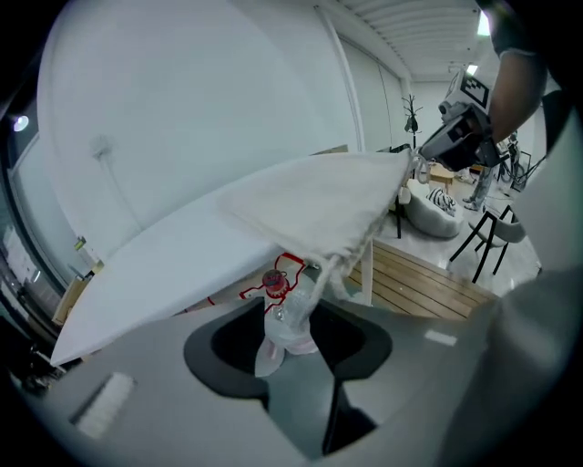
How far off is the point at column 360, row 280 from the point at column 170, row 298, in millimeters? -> 1091
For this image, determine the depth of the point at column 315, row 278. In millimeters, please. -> 906
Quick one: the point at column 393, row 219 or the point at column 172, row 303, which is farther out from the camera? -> point at column 393, row 219
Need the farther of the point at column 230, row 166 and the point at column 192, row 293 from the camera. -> point at column 230, row 166
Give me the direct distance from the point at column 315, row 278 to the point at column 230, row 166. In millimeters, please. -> 874
